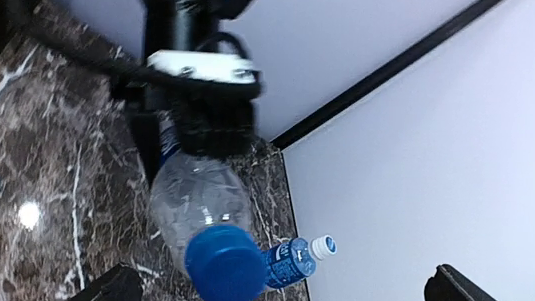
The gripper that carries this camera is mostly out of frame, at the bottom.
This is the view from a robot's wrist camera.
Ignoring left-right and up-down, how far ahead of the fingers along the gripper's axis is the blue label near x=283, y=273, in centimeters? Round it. ~25 centimeters
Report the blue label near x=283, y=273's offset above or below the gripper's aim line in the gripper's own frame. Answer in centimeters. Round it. 31 centimeters down
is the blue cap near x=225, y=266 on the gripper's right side No
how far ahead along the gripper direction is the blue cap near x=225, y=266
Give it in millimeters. ~18 millimeters
